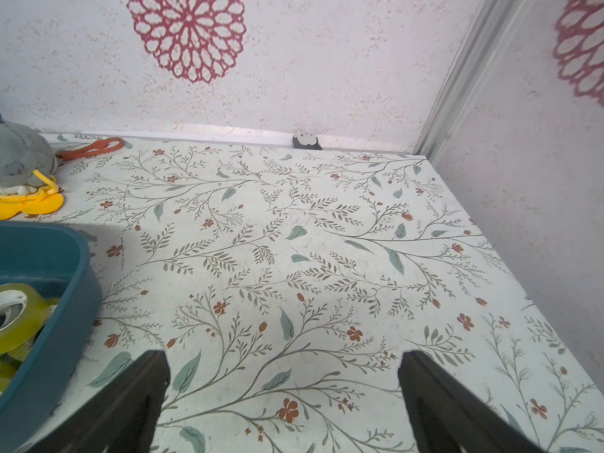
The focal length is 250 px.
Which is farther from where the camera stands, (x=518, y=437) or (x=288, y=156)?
(x=288, y=156)

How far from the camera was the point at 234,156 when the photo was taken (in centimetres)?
43.7

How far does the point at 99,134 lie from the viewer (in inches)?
17.92

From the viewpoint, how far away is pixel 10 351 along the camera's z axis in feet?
0.606

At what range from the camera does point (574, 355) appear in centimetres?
31.2

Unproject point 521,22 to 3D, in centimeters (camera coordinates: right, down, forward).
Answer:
(31.1, -27.0, 38.0)

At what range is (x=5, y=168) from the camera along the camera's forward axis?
0.273 m

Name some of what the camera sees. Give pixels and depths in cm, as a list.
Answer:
- storage box (81, 250): 20.1 cm
- flowered tabletop (316, 244): 33.4 cm

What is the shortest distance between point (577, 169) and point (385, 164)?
0.787ft

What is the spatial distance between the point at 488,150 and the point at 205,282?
46.4cm

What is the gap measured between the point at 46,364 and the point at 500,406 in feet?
1.200

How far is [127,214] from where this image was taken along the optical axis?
315 millimetres

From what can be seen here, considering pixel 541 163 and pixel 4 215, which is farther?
pixel 541 163

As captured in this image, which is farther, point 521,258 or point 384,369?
point 521,258

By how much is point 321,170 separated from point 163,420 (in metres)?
0.371

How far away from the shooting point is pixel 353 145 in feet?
1.825

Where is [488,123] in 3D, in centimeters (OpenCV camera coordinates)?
(29.7, -15.5, 43.0)

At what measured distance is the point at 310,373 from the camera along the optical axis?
23.3 centimetres
